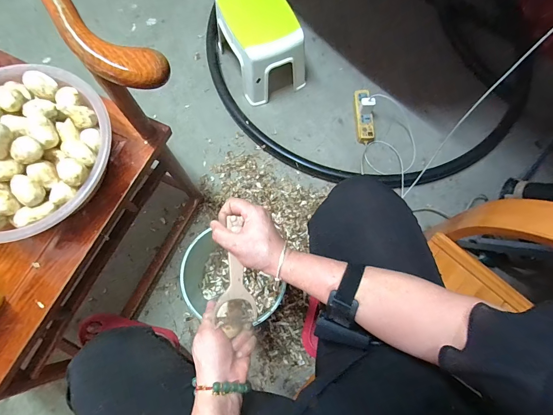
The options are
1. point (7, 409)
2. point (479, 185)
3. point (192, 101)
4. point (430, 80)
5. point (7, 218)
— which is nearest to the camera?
point (7, 218)

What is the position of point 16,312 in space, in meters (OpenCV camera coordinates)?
(-0.428, 0.174, 0.485)

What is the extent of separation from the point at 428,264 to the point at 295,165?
62.8 centimetres

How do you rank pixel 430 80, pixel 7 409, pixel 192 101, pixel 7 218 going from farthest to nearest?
pixel 430 80
pixel 192 101
pixel 7 409
pixel 7 218

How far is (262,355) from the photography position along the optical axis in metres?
0.81

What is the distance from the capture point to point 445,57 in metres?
1.17

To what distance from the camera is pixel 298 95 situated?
109.3 cm

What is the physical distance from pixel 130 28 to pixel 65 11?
3.175 feet

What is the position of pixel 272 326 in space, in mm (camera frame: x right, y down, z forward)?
(-11, 340, 832)

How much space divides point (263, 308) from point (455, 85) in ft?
3.55

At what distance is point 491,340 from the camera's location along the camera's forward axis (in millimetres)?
267

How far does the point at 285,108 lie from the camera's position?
3.528ft

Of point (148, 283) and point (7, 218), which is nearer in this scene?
point (7, 218)

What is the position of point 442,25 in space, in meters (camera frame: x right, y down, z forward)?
(0.653, -0.711, 1.215)

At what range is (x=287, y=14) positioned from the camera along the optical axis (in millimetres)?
951

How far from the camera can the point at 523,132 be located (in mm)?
1042

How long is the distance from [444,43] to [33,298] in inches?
57.93

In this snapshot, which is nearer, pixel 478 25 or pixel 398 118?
pixel 398 118

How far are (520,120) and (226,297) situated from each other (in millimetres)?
1178

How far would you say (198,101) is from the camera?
108.1 centimetres

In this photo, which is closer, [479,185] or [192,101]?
[479,185]

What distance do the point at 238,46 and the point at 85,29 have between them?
25.66 inches

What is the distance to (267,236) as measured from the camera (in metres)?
0.38
